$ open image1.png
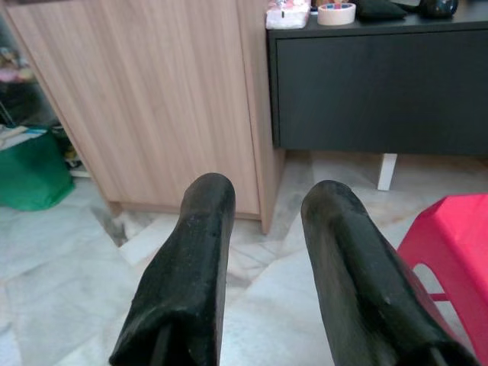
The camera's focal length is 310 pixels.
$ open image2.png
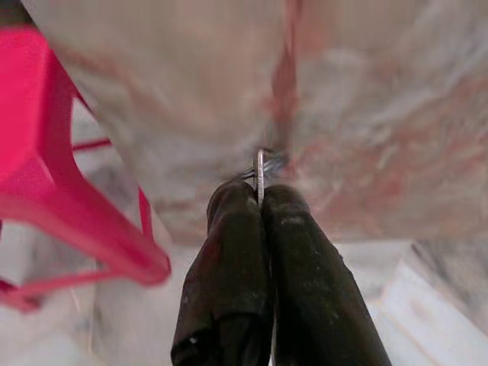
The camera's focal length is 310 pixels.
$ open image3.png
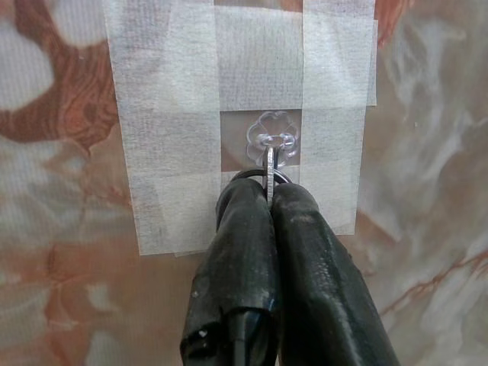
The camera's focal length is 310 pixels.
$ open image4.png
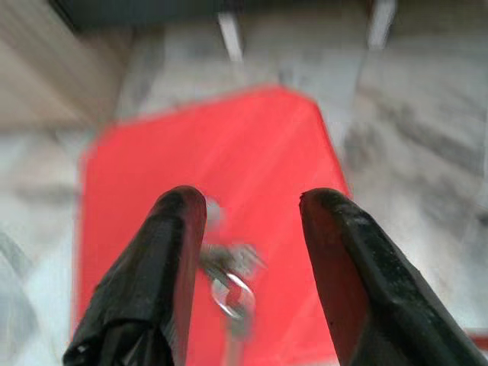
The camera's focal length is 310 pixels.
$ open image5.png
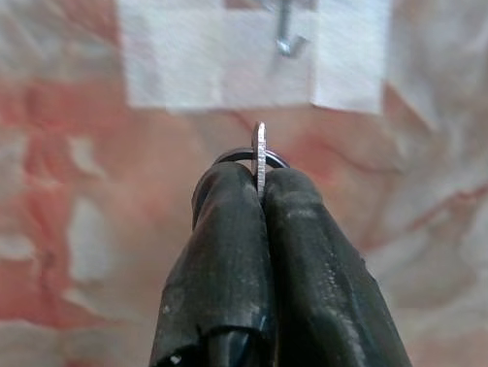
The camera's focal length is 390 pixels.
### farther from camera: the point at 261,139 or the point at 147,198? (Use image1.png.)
the point at 147,198

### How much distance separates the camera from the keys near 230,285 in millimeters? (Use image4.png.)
245 mm

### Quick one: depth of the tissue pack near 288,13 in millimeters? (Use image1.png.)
733 mm

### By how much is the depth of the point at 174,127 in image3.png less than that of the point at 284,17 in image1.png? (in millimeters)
631 mm

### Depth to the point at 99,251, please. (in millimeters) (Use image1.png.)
998 mm

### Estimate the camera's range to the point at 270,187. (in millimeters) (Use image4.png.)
278 mm

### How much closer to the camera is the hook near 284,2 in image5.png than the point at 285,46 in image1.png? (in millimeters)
642 mm

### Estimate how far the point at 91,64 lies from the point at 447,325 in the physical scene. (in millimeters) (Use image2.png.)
796 mm

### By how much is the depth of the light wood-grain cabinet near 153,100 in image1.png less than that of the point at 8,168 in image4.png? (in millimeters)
152 mm

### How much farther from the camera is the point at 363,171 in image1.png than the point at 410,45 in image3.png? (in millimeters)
1063 mm

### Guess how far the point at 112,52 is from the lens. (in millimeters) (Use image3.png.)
96 mm

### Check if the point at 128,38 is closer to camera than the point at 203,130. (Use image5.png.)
yes

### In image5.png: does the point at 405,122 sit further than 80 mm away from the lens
yes

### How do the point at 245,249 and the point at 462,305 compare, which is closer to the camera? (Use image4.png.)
the point at 245,249

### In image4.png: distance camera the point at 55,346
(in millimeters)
695 mm

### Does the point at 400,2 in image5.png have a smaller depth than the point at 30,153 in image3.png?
no

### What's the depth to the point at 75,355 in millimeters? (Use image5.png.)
162 mm

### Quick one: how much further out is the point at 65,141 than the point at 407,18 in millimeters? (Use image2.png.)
228 mm

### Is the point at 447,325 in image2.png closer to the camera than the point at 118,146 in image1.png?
yes

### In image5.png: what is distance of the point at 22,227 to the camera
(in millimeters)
134 mm

